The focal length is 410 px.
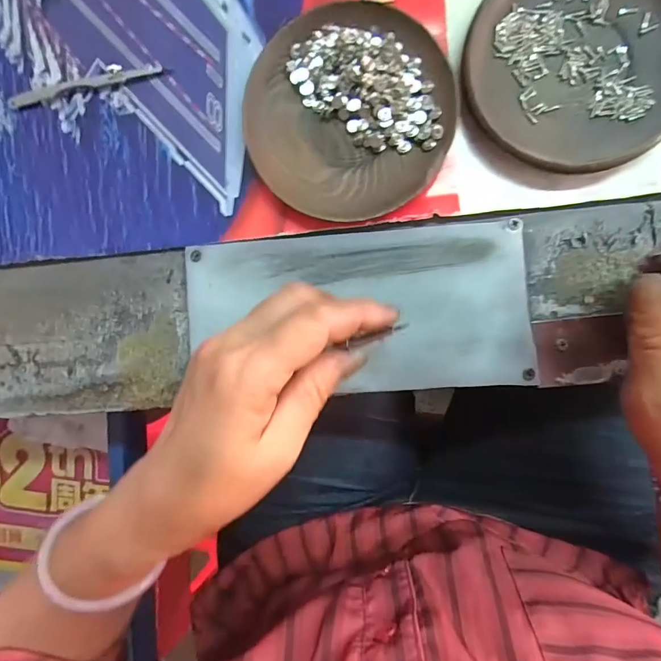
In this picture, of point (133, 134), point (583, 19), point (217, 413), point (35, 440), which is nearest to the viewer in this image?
point (217, 413)

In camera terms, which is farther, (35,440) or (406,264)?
(35,440)

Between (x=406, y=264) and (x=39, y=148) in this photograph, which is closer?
(x=406, y=264)

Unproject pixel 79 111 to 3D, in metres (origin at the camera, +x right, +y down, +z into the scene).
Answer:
(-0.160, -0.140, 0.256)

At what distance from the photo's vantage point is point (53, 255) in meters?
0.26

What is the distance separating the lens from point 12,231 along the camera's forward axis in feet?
0.87

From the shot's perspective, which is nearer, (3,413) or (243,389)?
(243,389)

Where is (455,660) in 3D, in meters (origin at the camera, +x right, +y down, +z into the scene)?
(0.055, 0.146, 0.181)

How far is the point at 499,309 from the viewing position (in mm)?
229

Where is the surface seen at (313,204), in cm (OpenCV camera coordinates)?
(-1.0, -7.2, 23.1)

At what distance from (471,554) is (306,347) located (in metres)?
0.18

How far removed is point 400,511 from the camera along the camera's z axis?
310mm

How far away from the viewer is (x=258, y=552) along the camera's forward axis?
0.34m

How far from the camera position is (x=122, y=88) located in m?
0.25

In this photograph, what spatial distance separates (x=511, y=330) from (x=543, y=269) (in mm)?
40

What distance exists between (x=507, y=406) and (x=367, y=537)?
0.617ft

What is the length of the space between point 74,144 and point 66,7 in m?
0.09

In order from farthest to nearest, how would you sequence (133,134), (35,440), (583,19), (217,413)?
(35,440)
(133,134)
(583,19)
(217,413)

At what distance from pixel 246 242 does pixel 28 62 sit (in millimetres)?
187

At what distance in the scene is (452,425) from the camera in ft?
1.39

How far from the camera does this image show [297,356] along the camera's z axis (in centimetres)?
16.4

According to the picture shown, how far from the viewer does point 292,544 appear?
333 millimetres
